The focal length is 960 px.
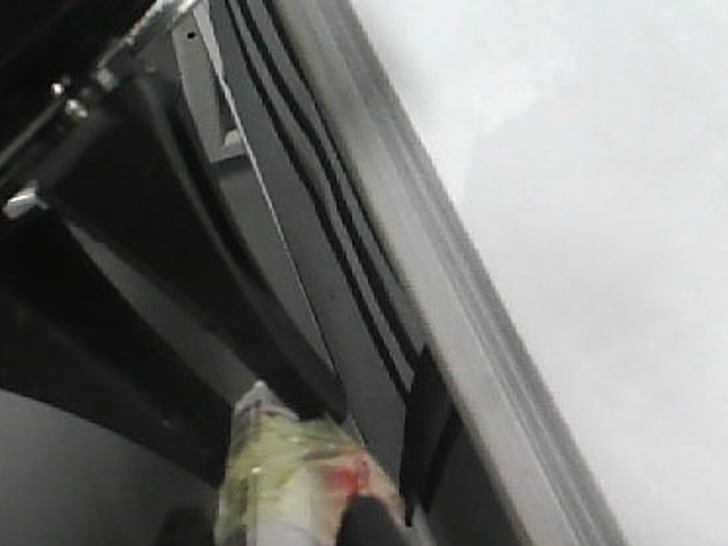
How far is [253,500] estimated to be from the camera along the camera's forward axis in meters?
0.115

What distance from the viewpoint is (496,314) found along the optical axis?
8.50 inches

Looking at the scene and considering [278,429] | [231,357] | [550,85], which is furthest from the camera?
[550,85]

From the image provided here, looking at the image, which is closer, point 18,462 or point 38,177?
point 38,177

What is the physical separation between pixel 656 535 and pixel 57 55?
0.138 m

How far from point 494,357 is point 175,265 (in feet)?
0.274

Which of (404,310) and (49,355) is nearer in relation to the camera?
(49,355)

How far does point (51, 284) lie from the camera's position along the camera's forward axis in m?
0.160

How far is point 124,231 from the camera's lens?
0.510 feet

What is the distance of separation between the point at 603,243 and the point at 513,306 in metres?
0.024

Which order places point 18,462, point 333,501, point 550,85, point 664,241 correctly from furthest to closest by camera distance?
point 18,462 → point 550,85 → point 664,241 → point 333,501

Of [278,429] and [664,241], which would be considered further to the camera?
[664,241]

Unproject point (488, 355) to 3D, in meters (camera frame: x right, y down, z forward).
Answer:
(0.027, 0.018, 0.213)

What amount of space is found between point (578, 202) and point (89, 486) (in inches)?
36.72

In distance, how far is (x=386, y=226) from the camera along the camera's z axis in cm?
23.6

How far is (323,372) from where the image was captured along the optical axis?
170mm

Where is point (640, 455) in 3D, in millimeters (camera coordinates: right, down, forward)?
(53, 35, 190)

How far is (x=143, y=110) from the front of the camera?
14.9 cm

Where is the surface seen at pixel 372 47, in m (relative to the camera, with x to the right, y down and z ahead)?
(0.002, -0.059, 0.256)

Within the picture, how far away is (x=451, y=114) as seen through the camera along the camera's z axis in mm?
234

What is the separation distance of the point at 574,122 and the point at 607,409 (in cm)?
6.1

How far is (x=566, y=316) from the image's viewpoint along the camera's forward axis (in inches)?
8.10

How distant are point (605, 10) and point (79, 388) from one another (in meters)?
0.133
